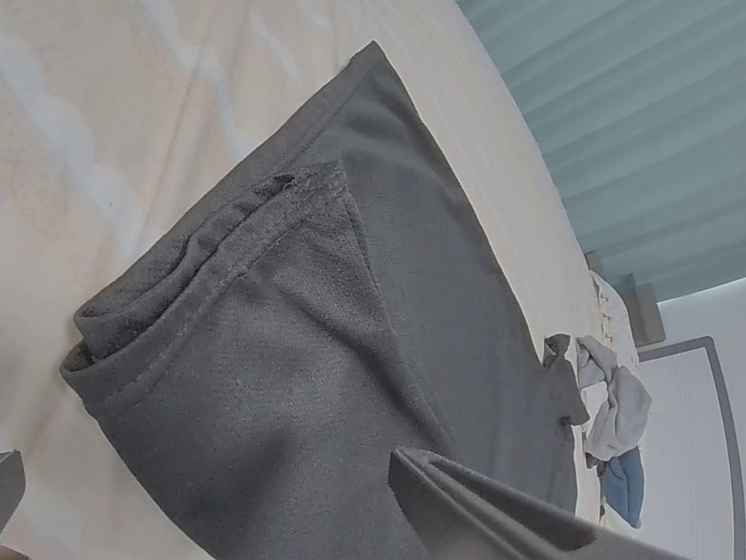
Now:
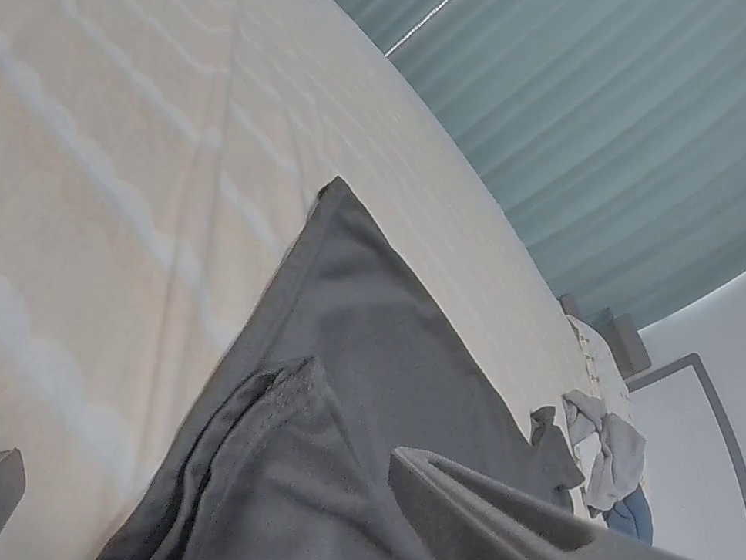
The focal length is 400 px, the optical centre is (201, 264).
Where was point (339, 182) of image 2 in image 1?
[374, 47]
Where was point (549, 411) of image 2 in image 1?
[563, 341]
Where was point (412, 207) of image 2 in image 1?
[447, 105]
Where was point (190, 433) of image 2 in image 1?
[200, 214]
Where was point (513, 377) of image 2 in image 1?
[532, 297]
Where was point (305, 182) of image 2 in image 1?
[338, 44]
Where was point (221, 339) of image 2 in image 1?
[240, 144]
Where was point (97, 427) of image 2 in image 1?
[103, 188]
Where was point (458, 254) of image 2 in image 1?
[490, 164]
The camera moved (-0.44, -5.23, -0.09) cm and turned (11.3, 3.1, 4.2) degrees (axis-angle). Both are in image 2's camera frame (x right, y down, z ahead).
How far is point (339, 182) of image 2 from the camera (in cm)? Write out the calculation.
Same point in image 1: (374, 47)
Lens distortion: too large to triangulate
Estimated depth ~ 30.2 cm
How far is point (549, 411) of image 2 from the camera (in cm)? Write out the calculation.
Same point in image 1: (563, 341)
Lens distortion: too large to triangulate
Estimated depth ~ 40.2 cm
